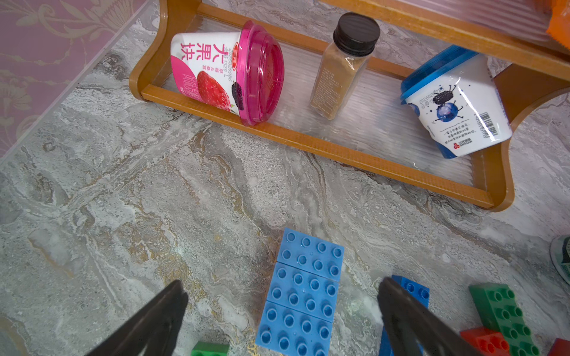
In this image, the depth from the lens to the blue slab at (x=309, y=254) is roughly 19.6 cm.
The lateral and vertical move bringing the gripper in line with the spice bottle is 6.4 cm right and 9.8 cm up.
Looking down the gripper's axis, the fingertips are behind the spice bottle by 16.4 cm.
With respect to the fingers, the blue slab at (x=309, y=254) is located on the right.
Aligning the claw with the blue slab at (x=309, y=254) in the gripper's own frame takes 2.6 cm right and 6.5 cm down.
